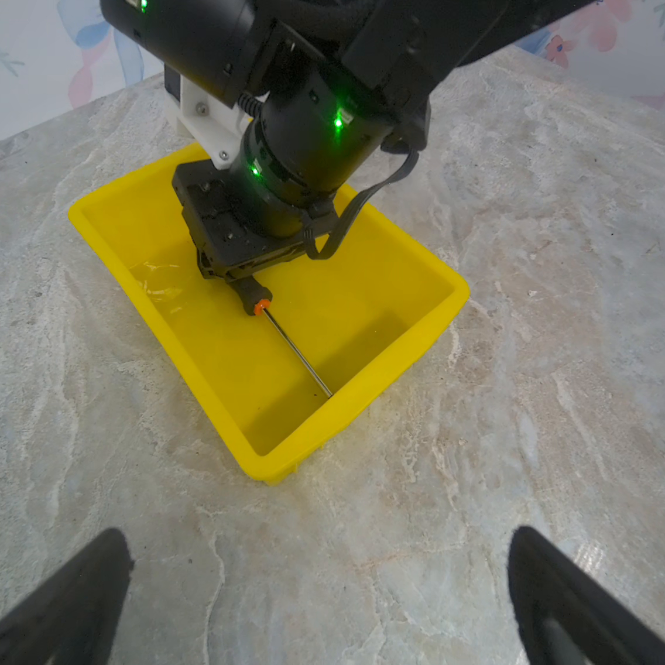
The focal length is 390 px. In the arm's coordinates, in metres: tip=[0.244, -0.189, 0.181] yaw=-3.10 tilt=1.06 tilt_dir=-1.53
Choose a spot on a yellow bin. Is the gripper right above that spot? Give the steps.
Yellow bin: pixel (458, 296)
Going straight down, the gripper lands at: (316, 582)
Gap right in the picture ≈ 0.093 m
Gap up in the picture ≈ 0.144 m
Picture right, in the arm's axes = (cos(yaw), sin(yaw)) = (cos(-3.10), sin(-3.10)) = (-0.999, -0.042)
Picture up, in the arm's axes = (-sin(yaw), cos(yaw)) = (0.042, -0.999)
Move = gap right * picture right + gap up * picture up = 0.093 * (-0.999, -0.042) + 0.144 * (0.042, -0.999) = (-0.087, -0.148) m
Target = tip + move = (0.244, -0.189) + (-0.087, -0.148) = (0.157, -0.337) m
Length of the move = sqrt((-0.087)^2 + (-0.148)^2) = 0.172 m
Lined up (within 0.02 m)? 0.172 >= 0.02, so no
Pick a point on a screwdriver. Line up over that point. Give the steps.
Screwdriver: pixel (257, 301)
Going straight down, the gripper lands at: (316, 582)
Gap right in the picture ≈ -0.046 m
Gap up in the picture ≈ 0.174 m
Picture right, in the arm's axes = (cos(yaw), sin(yaw)) = (cos(-3.10), sin(-3.10)) = (-0.999, -0.042)
Picture up, in the arm's axes = (-sin(yaw), cos(yaw)) = (0.042, -0.999)
Move = gap right * picture right + gap up * picture up = -0.046 * (-0.999, -0.042) + 0.174 * (0.042, -0.999) = (0.053, -0.172) m
Target = tip + move = (0.244, -0.189) + (0.053, -0.172) = (0.297, -0.361) m
Length of the move = sqrt(0.053^2 + (-0.172)^2) = 0.180 m
Lined up to begin with (within 0.02 m)? 0.180 >= 0.02, so no
